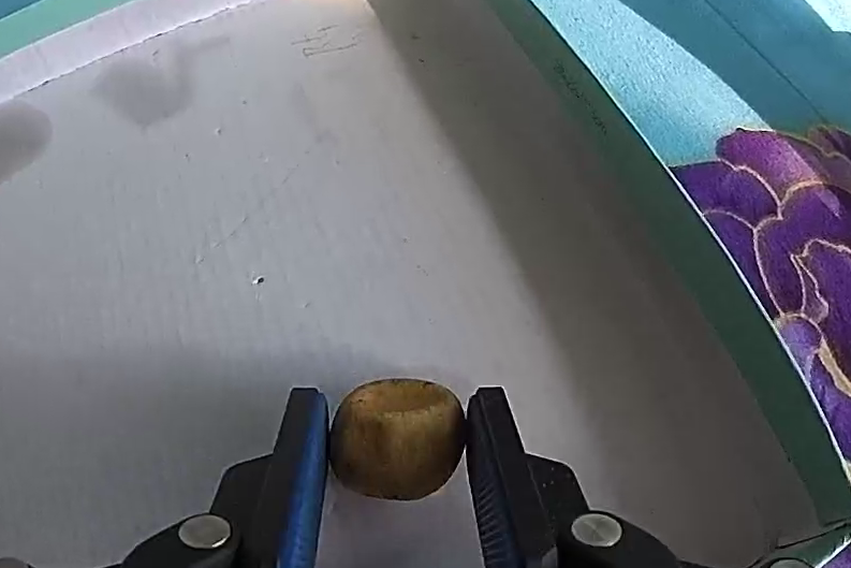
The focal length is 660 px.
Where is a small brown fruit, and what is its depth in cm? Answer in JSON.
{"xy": [395, 442], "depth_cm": 11.3}
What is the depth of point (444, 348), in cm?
14.7
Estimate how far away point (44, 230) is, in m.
0.179
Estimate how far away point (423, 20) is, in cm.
20.9
